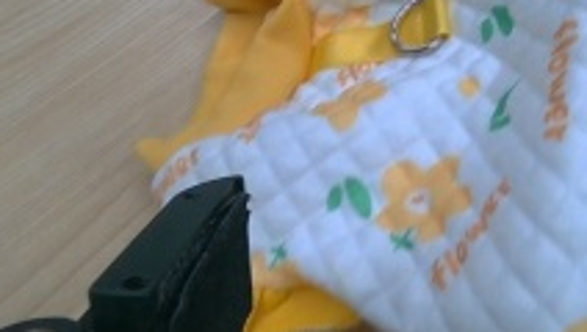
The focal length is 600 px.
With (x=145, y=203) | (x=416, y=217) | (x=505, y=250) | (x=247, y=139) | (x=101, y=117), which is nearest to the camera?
(x=505, y=250)

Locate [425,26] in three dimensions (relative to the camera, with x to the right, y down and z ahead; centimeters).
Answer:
(4.5, -4.7, 19.9)

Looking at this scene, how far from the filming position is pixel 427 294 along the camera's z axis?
0.15 meters

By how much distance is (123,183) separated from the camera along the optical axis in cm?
22.4

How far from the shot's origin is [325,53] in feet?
0.72

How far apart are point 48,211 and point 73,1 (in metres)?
0.10

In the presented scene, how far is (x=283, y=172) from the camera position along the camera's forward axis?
7.24 inches

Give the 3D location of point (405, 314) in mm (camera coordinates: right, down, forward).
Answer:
(30, 40, 157)

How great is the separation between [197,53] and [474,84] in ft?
0.39

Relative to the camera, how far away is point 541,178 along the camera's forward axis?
14.3 cm

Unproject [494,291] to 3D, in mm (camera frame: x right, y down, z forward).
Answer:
(50, 31, 142)

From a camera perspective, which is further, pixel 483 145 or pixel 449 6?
pixel 449 6

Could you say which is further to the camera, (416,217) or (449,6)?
(449,6)

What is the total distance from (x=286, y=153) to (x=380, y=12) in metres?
0.07

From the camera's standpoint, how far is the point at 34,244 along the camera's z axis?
216 mm

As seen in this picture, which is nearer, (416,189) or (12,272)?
(416,189)

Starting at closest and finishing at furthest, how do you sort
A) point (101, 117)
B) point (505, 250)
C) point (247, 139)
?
point (505, 250) < point (247, 139) < point (101, 117)

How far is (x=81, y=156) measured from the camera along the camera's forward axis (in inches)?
9.13

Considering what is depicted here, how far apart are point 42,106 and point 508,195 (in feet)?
0.59

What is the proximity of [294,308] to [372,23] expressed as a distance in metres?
0.11

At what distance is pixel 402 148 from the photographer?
0.574ft

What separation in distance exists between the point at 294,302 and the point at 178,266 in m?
0.10

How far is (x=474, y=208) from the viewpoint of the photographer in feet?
0.51
